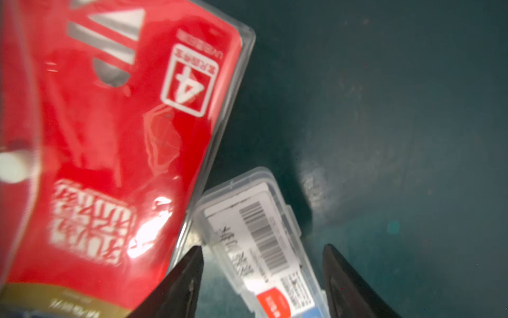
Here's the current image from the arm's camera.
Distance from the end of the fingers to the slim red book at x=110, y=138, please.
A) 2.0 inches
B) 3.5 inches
B
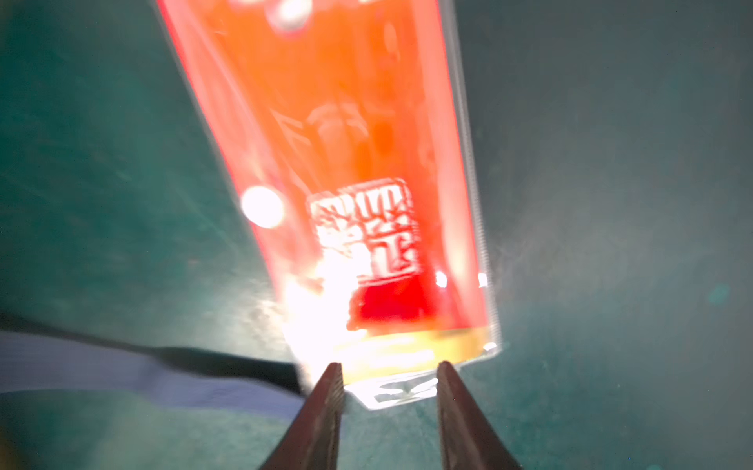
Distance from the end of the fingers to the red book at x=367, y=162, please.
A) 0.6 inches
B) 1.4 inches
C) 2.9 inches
C
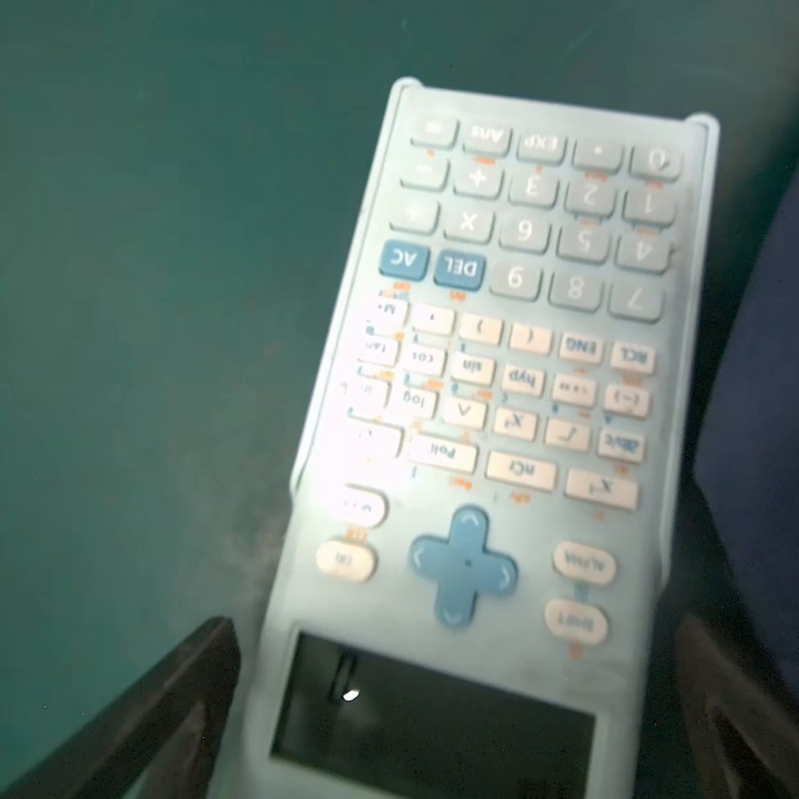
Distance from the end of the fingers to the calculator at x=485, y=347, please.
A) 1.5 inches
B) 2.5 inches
B
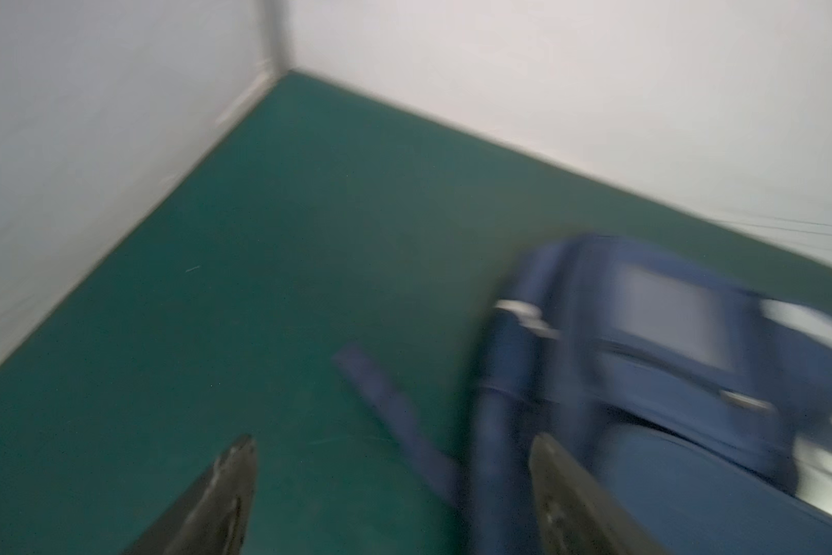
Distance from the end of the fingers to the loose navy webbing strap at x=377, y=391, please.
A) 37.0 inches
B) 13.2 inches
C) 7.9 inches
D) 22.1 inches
C
